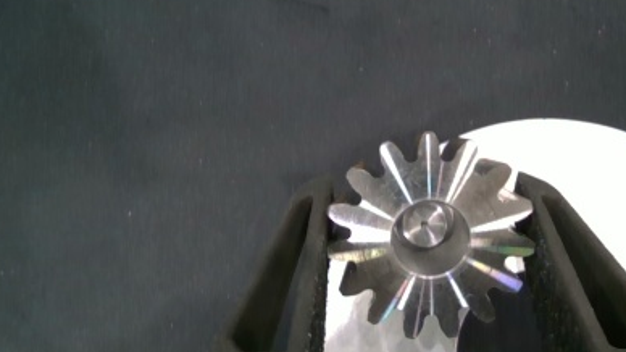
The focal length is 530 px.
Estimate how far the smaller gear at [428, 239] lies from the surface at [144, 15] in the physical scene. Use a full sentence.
The direct distance between the surface at [144, 15] and the smaller gear at [428, 239] works out to 12.7 centimetres.

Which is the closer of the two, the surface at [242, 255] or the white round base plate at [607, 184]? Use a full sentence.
Comparing how far the surface at [242, 255] and the white round base plate at [607, 184] are from the camera, the nearer is the white round base plate at [607, 184].

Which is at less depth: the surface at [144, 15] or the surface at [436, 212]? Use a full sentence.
Between the surface at [436, 212] and the surface at [144, 15], the nearer to the camera turns out to be the surface at [436, 212].

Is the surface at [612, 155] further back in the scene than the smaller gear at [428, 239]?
yes

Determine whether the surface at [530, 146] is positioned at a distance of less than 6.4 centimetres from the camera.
no

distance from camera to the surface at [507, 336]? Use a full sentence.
The camera sees the surface at [507, 336] at a depth of 15.3 centimetres.

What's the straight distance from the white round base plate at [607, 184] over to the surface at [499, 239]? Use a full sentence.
Taking depth into account, the white round base plate at [607, 184] and the surface at [499, 239] are 6.7 centimetres apart.

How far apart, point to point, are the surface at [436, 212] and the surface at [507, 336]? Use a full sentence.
A string stretched from the surface at [436, 212] to the surface at [507, 336] would measure 7.5 centimetres.

